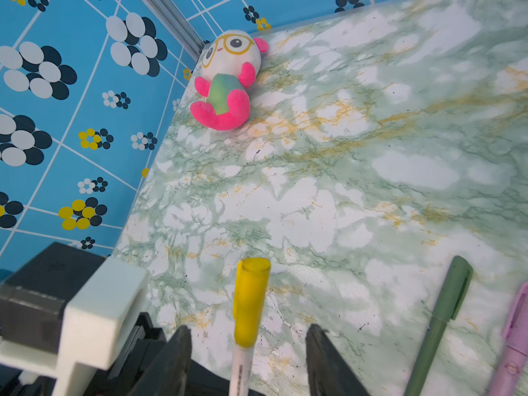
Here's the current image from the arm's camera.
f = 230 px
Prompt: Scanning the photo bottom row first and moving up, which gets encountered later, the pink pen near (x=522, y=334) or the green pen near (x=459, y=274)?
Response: The green pen.

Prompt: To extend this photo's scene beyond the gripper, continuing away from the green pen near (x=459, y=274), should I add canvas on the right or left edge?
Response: Left.

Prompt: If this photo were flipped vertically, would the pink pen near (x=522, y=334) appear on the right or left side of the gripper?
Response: Right.

